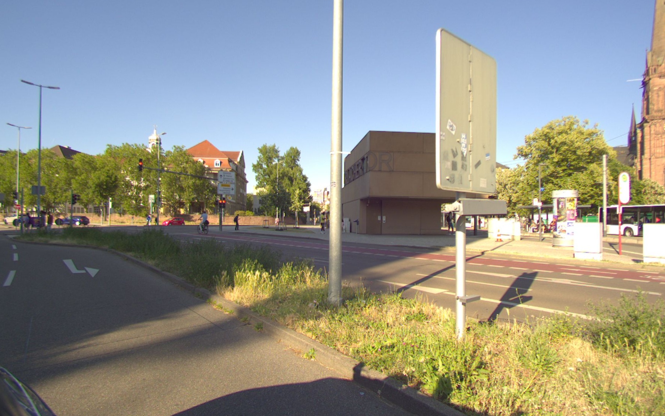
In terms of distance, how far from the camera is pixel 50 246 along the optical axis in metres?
18.8

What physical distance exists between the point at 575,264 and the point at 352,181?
76.9 feet

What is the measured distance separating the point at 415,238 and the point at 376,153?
6.62m

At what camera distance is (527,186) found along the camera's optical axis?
75.4 m

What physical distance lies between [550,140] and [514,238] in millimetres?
53052

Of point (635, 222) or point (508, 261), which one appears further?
point (635, 222)

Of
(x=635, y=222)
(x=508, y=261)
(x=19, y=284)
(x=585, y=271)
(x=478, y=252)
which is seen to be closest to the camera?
(x=19, y=284)

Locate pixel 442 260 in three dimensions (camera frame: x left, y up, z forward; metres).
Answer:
(-3.96, -1.84, 13.59)

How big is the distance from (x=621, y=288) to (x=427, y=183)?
20.0 m

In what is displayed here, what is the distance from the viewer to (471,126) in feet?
13.5

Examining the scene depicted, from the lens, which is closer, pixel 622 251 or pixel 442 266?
pixel 442 266

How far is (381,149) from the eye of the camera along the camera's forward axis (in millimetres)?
27305

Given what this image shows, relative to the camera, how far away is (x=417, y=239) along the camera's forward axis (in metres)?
26.6

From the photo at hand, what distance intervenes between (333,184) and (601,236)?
40.9ft

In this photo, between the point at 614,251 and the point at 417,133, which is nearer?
the point at 614,251

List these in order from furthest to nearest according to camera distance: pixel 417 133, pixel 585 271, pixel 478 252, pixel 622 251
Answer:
pixel 417 133
pixel 622 251
pixel 478 252
pixel 585 271

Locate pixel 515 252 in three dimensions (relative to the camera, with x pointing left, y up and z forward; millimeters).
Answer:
(-8273, -1940, 17077)

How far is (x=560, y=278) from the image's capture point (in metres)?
9.22

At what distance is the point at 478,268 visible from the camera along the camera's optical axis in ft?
37.7

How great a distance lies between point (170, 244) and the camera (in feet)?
47.4

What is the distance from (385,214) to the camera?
3080 centimetres

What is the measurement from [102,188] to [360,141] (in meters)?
62.6

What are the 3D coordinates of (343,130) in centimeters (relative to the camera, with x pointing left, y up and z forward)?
(-17, 118, 590)
